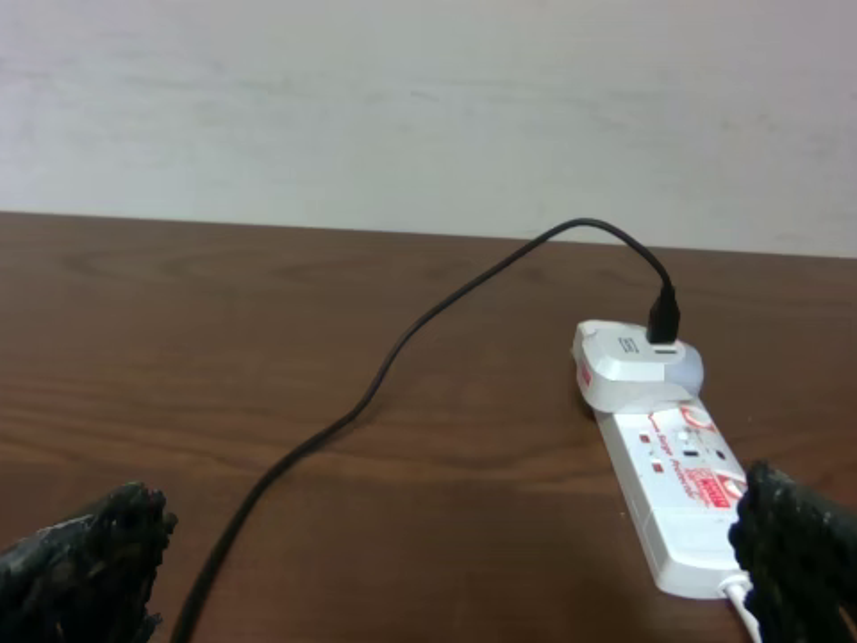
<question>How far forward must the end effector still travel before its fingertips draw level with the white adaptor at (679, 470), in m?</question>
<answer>0.173m or so.</answer>
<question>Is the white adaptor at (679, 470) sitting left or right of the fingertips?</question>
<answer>Easy: right.</answer>
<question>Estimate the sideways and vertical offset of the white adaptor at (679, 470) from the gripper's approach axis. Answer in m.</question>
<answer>Go 0.128m to the right and 0.128m down.</answer>
